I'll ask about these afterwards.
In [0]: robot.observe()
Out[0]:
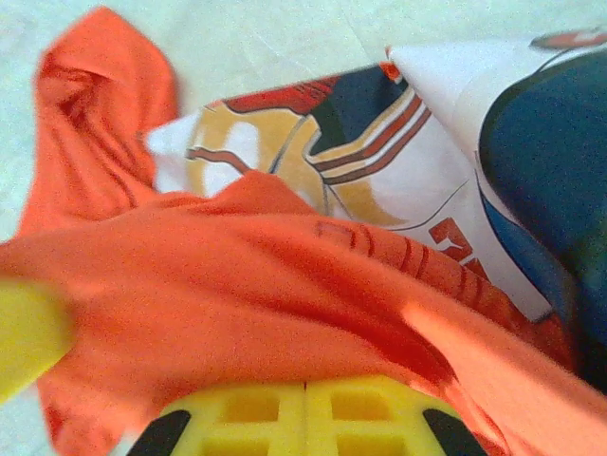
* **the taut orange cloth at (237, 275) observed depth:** 0.079 meters
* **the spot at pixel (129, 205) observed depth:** 0.246 meters
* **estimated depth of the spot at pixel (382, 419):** 0.069 meters
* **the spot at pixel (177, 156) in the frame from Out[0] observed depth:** 0.211 meters
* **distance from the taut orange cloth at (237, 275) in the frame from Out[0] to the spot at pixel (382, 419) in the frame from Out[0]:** 0.040 meters
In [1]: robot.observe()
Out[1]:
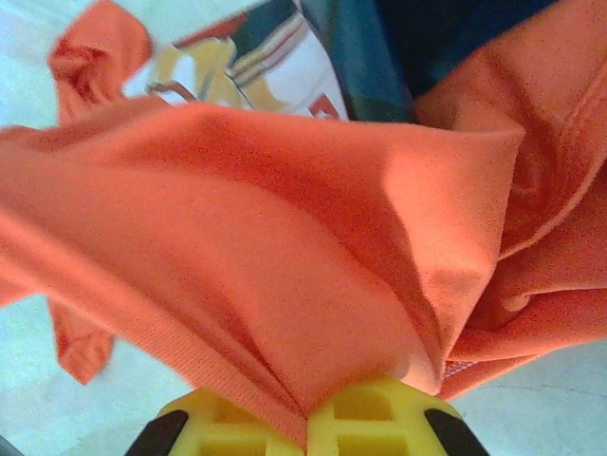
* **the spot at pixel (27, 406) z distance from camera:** 0.395 meters
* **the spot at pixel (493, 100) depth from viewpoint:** 0.129 meters
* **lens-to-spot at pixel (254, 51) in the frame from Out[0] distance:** 0.215 meters
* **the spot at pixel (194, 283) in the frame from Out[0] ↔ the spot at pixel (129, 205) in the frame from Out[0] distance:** 0.193 meters
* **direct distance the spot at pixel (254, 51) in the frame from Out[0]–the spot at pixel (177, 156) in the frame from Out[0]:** 0.075 meters
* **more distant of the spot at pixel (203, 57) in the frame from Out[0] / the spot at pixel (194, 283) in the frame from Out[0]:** the spot at pixel (203, 57) in the frame from Out[0]
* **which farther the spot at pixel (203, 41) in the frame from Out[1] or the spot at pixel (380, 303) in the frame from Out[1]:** the spot at pixel (203, 41) in the frame from Out[1]
